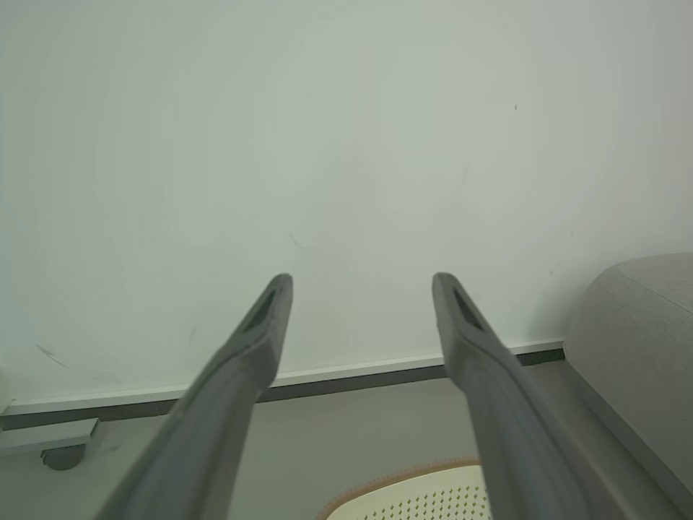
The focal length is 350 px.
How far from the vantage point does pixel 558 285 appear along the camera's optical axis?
0.752m

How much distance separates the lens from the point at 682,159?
68.4cm

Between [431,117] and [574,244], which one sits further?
[574,244]

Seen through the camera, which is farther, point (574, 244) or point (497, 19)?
point (574, 244)

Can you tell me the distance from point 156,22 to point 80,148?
0.661 ft

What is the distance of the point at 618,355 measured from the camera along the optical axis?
563 mm

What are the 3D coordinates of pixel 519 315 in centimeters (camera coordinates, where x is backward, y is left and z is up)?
(-76.5, -38.2, -12.3)

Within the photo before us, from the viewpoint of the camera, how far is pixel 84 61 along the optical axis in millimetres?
472

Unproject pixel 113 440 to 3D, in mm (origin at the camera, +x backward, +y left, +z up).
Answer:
(-633, 426, -329)

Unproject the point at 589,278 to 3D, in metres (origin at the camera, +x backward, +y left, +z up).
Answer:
(-0.759, -0.538, -0.041)

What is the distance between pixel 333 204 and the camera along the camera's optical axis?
60.2 cm

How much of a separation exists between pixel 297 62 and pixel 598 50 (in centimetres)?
50.3

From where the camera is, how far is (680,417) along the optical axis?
458mm

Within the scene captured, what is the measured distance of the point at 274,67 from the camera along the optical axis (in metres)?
0.516

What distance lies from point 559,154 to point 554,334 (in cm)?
41.5

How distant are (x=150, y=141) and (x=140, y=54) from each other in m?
0.111

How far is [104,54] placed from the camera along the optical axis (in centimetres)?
47.4

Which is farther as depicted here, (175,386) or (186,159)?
(175,386)

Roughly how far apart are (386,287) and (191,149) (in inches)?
15.73

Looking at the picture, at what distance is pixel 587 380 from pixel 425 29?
0.664m

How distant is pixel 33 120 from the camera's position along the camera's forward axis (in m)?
0.485
